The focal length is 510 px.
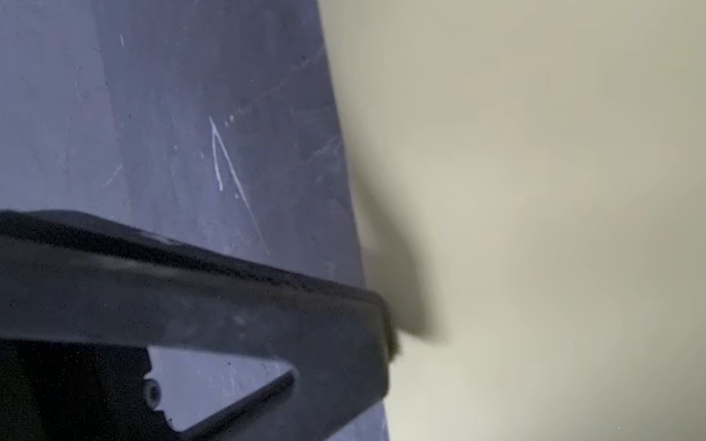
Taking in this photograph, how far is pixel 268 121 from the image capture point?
149 millimetres

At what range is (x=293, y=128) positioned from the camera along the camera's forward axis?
133 millimetres

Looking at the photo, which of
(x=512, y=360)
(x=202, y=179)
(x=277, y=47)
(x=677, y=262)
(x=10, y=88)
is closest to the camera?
(x=677, y=262)

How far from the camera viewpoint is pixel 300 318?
8.2 cm

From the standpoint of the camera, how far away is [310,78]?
0.12 metres

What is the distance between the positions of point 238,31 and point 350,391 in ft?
0.37

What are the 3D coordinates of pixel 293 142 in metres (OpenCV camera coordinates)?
(-0.013, -0.017, 0.135)

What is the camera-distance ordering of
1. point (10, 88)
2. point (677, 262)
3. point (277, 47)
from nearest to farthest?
point (677, 262) < point (277, 47) < point (10, 88)

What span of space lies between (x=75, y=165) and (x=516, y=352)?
23.11 inches

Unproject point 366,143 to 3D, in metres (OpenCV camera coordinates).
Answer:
(0.003, -0.013, 0.101)

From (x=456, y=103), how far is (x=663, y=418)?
48 mm

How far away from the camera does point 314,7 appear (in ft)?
0.37

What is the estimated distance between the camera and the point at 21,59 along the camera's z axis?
550mm

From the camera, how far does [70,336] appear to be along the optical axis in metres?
0.08

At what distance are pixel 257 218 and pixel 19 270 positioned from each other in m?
0.10

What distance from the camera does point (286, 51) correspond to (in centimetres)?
13.1

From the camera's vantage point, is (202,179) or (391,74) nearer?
(391,74)

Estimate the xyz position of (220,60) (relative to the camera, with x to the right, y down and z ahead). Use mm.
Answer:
(-40, -46, 180)

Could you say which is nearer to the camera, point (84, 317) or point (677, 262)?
point (677, 262)

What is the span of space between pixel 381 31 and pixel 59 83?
1.815ft

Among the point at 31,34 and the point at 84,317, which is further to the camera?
the point at 31,34

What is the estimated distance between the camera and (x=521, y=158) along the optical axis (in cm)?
6.4
